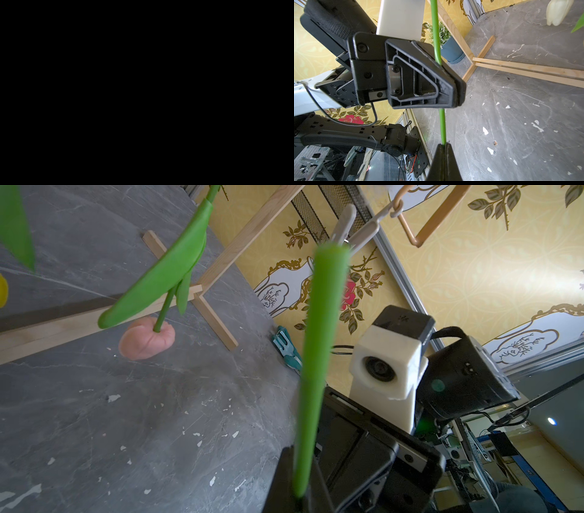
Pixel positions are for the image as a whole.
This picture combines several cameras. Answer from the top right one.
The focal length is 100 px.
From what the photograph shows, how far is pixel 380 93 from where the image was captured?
115 mm

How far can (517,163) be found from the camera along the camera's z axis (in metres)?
0.215

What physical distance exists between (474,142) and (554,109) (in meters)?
0.194

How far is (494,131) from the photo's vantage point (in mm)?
273

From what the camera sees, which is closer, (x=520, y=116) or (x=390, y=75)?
(x=390, y=75)

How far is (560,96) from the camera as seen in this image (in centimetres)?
22.2

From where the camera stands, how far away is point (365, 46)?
0.299 ft

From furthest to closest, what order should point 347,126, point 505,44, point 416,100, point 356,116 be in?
point 356,116 → point 505,44 → point 347,126 → point 416,100

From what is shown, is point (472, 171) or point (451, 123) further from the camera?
point (451, 123)

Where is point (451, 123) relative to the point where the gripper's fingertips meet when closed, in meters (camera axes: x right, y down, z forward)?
(0.036, 0.061, 0.285)

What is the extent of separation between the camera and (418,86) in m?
0.106

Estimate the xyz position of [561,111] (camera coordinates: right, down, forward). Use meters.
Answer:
(0.246, 0.040, 0.210)

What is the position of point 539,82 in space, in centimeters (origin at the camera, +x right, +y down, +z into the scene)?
(24.9, -2.1, 26.1)

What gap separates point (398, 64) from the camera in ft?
0.307

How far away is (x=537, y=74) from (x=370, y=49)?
0.344m

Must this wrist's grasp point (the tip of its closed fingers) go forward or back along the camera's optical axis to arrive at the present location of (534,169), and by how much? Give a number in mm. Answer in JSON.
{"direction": "forward", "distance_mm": 100}

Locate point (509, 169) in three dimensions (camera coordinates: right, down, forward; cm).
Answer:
(14.4, 15.7, 21.8)

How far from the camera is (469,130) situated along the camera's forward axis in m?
0.321

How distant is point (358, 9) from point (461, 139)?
0.350 meters

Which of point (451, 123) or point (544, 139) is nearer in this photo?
point (544, 139)

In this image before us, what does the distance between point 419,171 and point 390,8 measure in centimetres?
42.3

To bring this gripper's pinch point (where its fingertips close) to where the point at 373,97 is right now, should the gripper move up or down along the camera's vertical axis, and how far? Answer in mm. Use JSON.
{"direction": "up", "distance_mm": 44}

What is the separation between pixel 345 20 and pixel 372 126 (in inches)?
12.19

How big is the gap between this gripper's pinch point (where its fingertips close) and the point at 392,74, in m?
0.081

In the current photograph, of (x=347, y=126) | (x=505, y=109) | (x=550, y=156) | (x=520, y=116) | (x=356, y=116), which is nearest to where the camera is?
(x=550, y=156)

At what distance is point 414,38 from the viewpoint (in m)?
0.116

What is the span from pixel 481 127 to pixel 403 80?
0.277m
